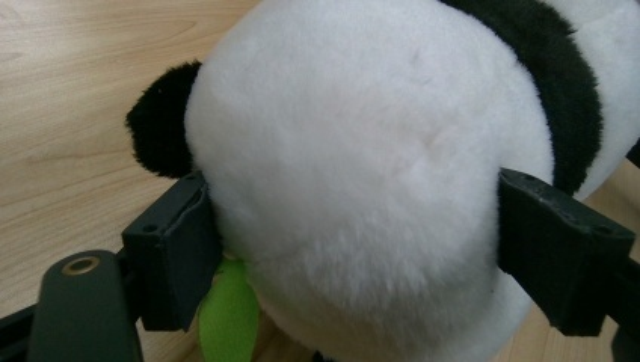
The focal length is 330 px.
Relative to the camera, the point at (73, 181) sits at a depth of 13.2 cm.
The camera is separated from the point at (378, 300) by 7.6 cm.
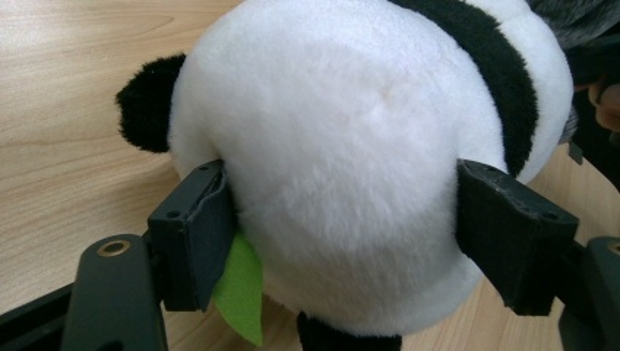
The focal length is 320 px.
Relative to the camera, the point at (496, 190) sits at a depth of 6.7 cm.
The camera is separated from the point at (100, 198) by 13.4 cm.
